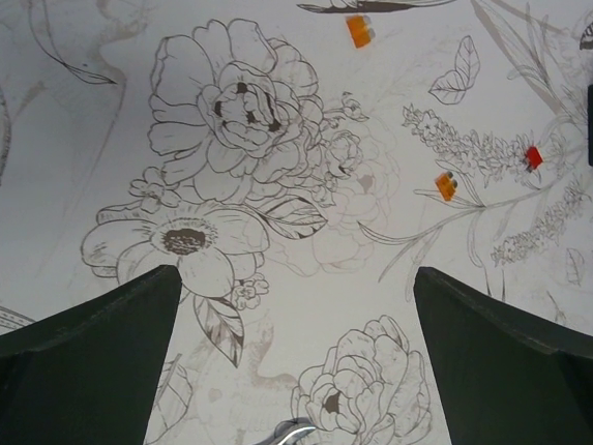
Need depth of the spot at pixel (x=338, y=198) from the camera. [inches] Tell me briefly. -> Maybe 10.6 inches.
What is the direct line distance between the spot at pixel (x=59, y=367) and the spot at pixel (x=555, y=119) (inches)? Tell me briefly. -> Estimated: 17.5 inches.
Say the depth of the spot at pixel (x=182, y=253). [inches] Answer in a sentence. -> It's 8.8 inches away.
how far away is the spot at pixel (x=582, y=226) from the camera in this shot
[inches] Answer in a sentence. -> The depth is 16.5 inches.
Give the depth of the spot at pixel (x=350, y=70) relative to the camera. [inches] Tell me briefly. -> 10.6 inches or so.
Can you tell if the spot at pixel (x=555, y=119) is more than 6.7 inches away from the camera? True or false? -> True.
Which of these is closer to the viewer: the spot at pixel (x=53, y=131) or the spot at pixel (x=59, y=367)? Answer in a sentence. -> The nearer one is the spot at pixel (x=59, y=367).
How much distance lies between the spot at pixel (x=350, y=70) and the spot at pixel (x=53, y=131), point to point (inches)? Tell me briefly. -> Approximately 7.0 inches.
